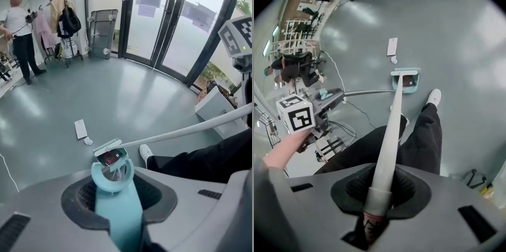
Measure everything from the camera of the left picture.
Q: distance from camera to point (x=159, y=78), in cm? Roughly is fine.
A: It's roughly 153 centimetres from the lens.
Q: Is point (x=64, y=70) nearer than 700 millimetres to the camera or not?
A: no
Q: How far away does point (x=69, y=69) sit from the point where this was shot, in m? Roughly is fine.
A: Approximately 1.32 metres.
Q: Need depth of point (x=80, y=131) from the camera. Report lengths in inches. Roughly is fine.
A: Roughly 30 inches.
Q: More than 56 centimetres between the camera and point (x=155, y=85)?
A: yes
